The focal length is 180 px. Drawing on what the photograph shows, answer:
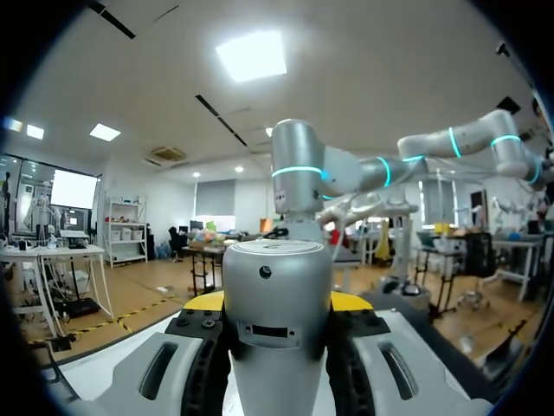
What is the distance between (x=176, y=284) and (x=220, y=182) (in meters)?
3.569

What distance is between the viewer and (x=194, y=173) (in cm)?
469.7

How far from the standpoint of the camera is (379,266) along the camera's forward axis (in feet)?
12.276

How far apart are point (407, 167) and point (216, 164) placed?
4.340m

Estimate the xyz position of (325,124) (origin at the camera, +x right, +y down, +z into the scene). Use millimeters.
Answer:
(736, -1479, 2703)

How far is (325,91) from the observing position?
1.889 meters

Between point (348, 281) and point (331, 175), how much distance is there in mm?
1207

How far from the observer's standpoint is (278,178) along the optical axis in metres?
0.340

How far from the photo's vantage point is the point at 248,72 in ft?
4.906

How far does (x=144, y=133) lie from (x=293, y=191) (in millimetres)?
3571

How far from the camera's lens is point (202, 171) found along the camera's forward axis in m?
4.553

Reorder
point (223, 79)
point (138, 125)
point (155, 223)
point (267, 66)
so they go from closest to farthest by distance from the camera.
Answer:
point (267, 66)
point (223, 79)
point (138, 125)
point (155, 223)

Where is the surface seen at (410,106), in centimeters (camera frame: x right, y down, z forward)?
(184.2, -153.8, 177.8)

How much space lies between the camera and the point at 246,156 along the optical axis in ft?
12.884

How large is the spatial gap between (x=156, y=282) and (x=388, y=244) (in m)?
4.697

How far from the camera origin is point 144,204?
3.917m

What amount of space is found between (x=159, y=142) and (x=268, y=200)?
3300mm

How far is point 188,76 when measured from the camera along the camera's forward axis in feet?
4.764

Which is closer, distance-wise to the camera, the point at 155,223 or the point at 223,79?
the point at 223,79

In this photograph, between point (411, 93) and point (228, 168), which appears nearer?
point (411, 93)

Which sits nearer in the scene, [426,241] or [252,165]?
[426,241]

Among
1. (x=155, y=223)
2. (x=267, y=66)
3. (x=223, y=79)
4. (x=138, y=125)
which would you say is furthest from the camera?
(x=155, y=223)

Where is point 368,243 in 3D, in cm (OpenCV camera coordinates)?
(230.1, 76.1, 442.8)
